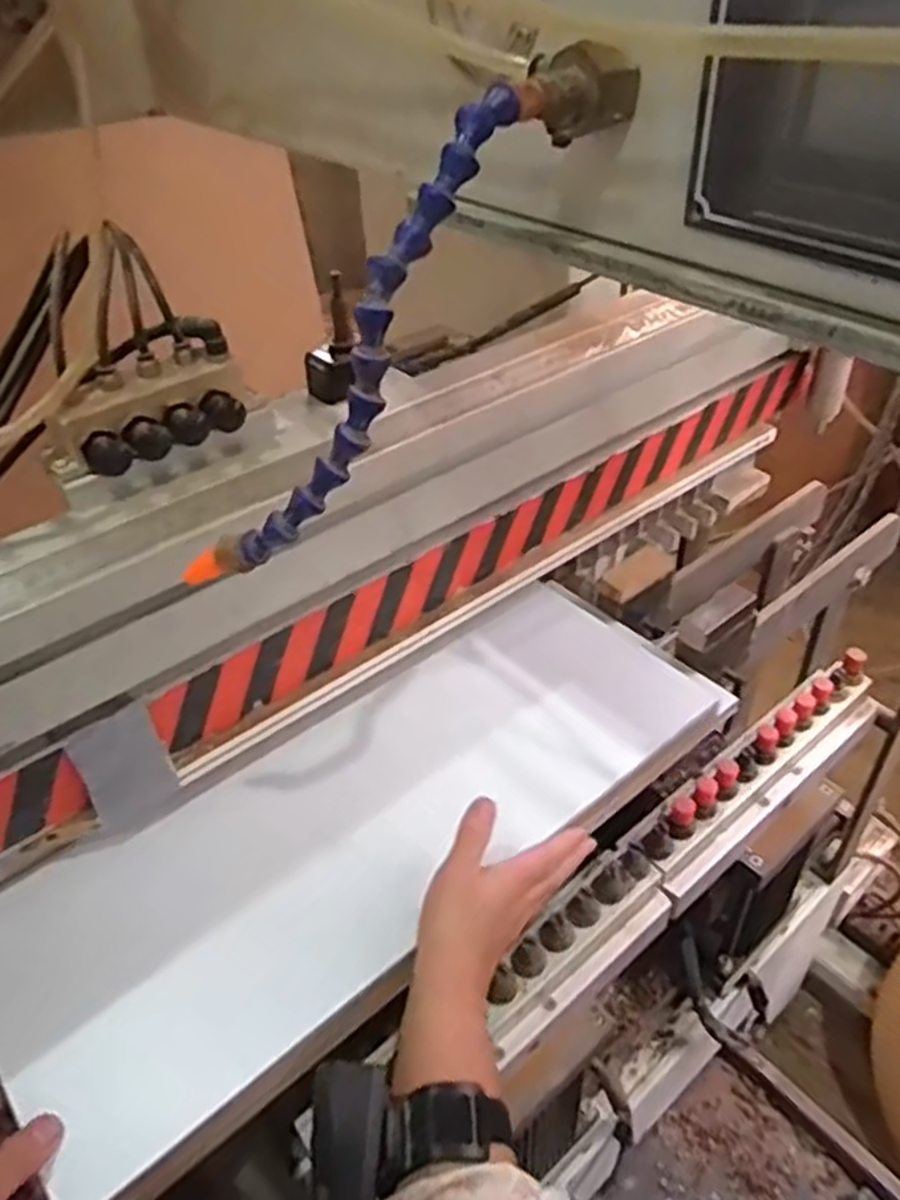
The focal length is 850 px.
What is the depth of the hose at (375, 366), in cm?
34.9
